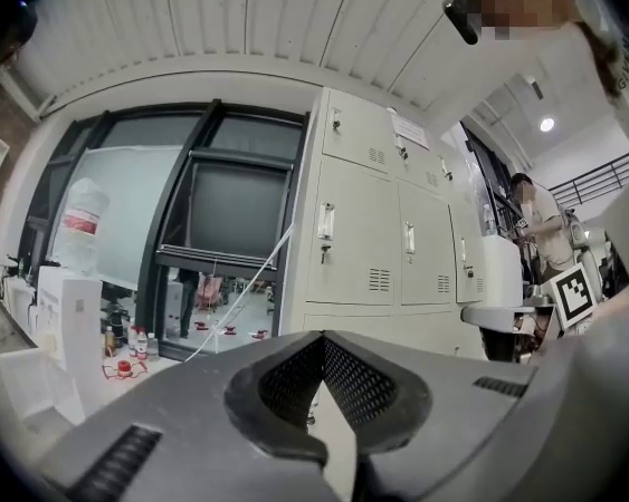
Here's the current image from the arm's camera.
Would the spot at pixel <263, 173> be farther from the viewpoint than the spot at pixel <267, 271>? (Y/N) Y
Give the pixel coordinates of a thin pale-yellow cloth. not in the image
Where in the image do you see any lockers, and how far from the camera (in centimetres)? <349, 225>, 47 cm
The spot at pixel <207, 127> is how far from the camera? 120 cm
